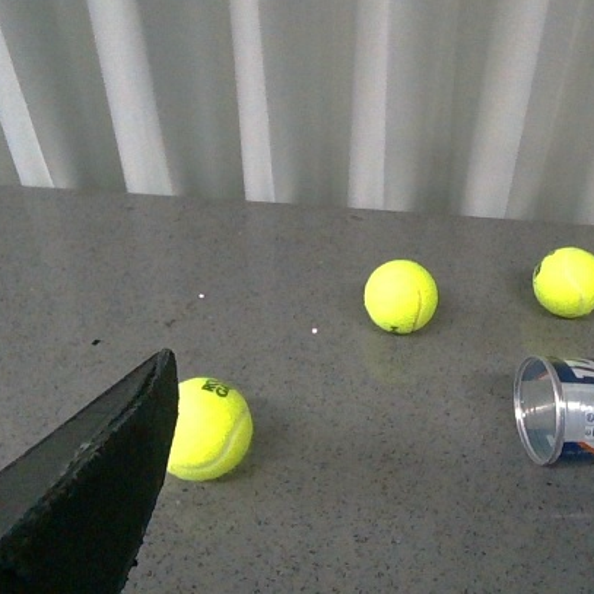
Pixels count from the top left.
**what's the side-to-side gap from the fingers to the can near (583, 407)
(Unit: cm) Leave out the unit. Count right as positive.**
14.4

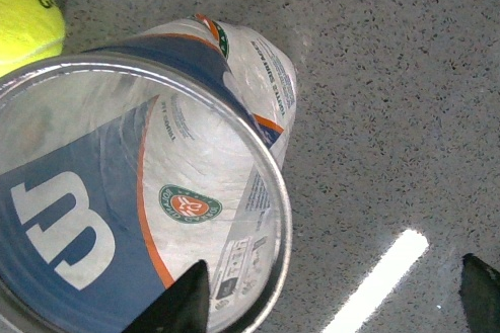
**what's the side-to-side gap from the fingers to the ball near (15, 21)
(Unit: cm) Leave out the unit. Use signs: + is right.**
-15.8

